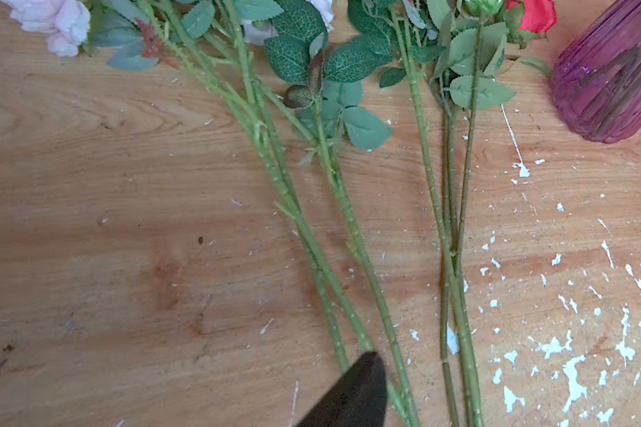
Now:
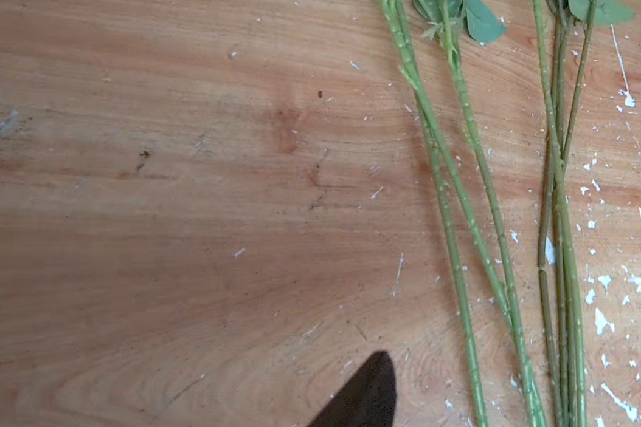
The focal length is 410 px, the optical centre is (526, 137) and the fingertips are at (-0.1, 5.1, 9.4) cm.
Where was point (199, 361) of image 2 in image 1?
out of view
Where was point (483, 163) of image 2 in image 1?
[371, 273]
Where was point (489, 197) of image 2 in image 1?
[379, 306]
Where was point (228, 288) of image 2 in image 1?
out of view
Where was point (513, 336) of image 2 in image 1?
out of view
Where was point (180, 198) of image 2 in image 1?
[49, 384]
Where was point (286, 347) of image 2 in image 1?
out of view
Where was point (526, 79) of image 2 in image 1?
[417, 175]
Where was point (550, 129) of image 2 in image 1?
[439, 223]
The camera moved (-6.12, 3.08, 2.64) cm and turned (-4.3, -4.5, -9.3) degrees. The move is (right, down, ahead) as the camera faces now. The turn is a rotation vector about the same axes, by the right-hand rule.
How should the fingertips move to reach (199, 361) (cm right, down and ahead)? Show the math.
Match in image 1: out of view, so can't triangulate
Estimated depth ≈ 17.5 cm
Right of the camera ≈ -14.0 cm
Down from the camera ≈ 9.0 cm
From the fingertips = (right, down, depth) - fingertips = (-14.0, 9.0, 17.5) - (-0.1, 5.1, 9.4) = (-13.9, 3.9, 8.1) cm
Between the fingers? no
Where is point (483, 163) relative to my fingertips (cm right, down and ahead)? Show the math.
Match in image 1: (371, 273)
Lens distortion: small
Corrected for the turn = (371, 273) rotated by (4.3, 4.5, 9.3) degrees = (393, 214)
Shift in x = 393 - 483 = -90 px
Pixels from centre = 393 - 526 = -133 px
Depth = (focal length × move right - pixels from centre × move ahead) / shift = (410 × (-6.12) - (-133) × 2.64) / (-90) = (-2509.2 - (-351.12)) / (-90) = -2158.08 / (-90) = 24.0 cm
Right of the camera = (x - centre x) × depth / focal length = (483 - 526) × 24.0 / 410 = -2.5 cm
Down from the camera = (y - centre y) × depth / focal length = (163 - 137) × 24.0 / 410 = 1.5 cm
From the fingertips = (right, down, depth) - fingertips = (-2.5, 1.5, 24.0) - (-0.1, 5.1, 9.4) = (-2.4, -3.6, 14.6) cm
Between the fingers? no
